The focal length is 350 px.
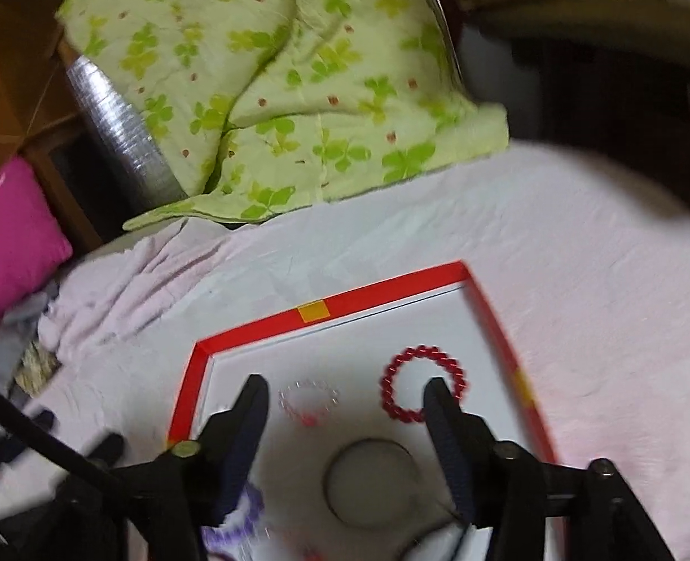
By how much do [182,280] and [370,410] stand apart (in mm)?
399

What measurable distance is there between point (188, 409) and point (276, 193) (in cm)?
42.5

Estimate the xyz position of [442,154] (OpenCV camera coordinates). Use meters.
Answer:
(0.153, -0.198, 0.506)

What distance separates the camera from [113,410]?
330 millimetres

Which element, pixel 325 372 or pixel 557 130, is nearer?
pixel 325 372

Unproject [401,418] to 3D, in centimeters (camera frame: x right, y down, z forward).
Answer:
(3.8, 9.2, 21.6)

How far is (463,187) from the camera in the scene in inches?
17.53

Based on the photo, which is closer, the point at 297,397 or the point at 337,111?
the point at 297,397

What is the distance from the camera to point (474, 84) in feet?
2.420

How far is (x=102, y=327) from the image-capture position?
49.3 centimetres

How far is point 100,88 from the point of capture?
69.0 cm

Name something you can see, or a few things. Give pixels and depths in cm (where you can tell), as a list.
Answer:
- red beads (425, 390)
- metal bangle (371, 483)
- lid (337, 303): 29.9 cm

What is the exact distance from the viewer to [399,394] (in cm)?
23.2

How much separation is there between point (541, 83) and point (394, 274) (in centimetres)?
80.7

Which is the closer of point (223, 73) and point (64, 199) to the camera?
point (223, 73)

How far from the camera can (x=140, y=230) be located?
0.648 m

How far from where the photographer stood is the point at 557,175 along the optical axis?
395 mm
